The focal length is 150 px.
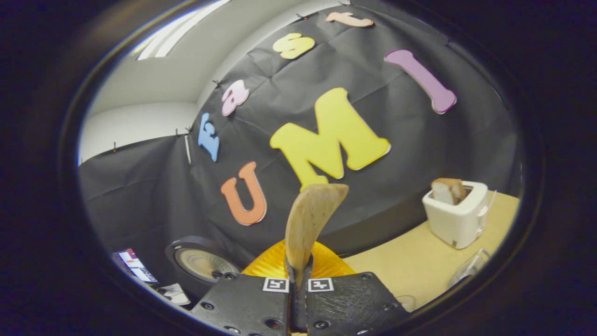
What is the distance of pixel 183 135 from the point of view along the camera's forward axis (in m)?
1.047

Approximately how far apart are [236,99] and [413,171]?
0.887 metres

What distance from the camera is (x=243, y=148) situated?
709mm

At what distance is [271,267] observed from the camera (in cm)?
9.0

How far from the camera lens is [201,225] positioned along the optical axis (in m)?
0.899

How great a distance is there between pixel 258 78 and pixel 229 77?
1.010ft

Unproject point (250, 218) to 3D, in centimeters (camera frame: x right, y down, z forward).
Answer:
(-23.1, 20.6, 73.0)

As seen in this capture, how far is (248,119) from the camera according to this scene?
660mm

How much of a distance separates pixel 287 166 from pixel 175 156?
1.015 metres

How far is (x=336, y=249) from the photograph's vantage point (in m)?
0.539

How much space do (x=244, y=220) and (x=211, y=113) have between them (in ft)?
2.663

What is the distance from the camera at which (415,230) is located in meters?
0.405

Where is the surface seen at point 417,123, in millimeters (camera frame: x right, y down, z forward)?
(368, -201, 325)

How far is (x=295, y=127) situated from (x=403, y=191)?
1.483ft

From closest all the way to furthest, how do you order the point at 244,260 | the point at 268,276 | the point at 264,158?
the point at 268,276 → the point at 264,158 → the point at 244,260

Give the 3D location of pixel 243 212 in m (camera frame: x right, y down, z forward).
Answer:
(-0.275, 0.180, 0.751)

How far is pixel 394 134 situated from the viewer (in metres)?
0.375

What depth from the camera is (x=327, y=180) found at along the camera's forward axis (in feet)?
1.696

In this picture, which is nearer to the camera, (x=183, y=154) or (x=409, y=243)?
(x=409, y=243)

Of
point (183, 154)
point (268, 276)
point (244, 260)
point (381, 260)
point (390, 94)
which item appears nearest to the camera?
point (268, 276)

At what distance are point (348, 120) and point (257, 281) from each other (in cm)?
50.7

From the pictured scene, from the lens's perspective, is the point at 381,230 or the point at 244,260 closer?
the point at 381,230
